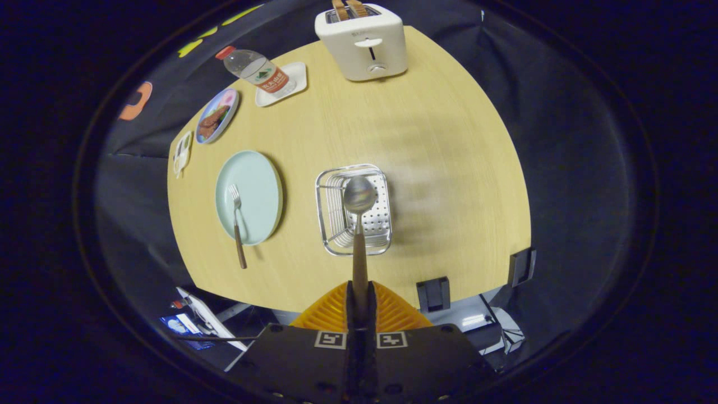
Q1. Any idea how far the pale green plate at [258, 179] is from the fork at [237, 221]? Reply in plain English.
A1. They're about 115 mm apart.

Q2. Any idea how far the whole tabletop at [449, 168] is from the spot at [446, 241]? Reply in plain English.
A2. They're about 133 mm apart.

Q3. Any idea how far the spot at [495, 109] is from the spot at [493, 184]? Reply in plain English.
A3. They're about 184 mm apart.

